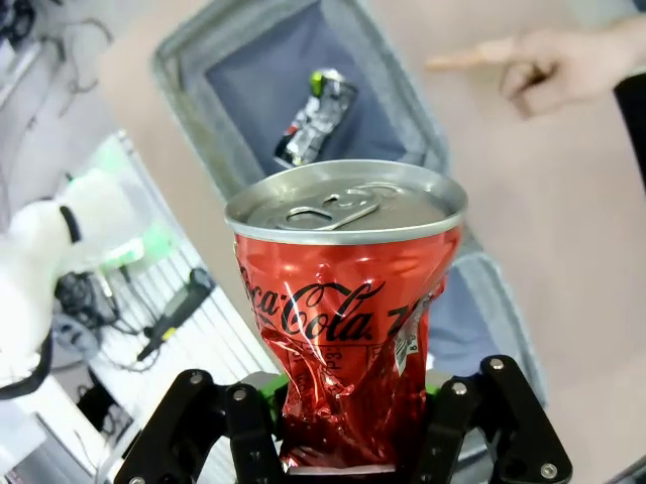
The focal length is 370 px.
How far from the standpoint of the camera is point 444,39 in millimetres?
365

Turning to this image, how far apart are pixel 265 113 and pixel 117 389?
731 millimetres

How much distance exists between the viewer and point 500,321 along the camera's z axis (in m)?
0.44

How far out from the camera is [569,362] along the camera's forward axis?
0.46 meters

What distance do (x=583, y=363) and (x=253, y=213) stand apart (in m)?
0.58

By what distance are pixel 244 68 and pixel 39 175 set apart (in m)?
1.58

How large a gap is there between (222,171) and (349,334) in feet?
1.13

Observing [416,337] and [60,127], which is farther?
[60,127]

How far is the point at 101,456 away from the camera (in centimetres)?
68.5

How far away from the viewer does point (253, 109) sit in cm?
40.8

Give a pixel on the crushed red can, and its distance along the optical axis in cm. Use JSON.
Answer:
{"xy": [348, 333], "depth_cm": 9.3}

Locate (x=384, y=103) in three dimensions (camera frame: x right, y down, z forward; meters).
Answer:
(0.069, -0.166, 0.389)

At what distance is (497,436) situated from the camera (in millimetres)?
92

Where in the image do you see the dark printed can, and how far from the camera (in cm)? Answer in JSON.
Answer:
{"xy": [314, 117], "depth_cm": 36.8}

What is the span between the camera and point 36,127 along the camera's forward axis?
4.289 feet

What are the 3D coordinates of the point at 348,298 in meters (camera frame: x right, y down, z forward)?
(0.006, 0.012, 0.091)

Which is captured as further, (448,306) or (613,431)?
(613,431)

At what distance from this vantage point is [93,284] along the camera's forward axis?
65.2 cm
